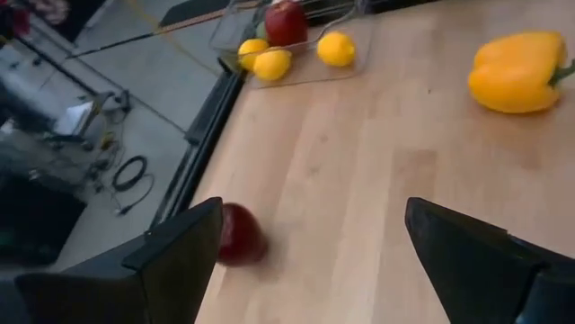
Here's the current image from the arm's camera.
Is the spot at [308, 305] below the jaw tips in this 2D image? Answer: Yes.
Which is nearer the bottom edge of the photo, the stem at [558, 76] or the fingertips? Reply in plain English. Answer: The fingertips are closer to the bottom edge than the stem at [558, 76].
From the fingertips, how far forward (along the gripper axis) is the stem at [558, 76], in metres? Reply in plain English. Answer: Along the gripper's pointing direction, the stem at [558, 76] lies ahead of the fingertips by 0.193 metres.
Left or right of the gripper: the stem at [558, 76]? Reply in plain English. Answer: In the photo, the stem at [558, 76] is found to the right of the gripper.
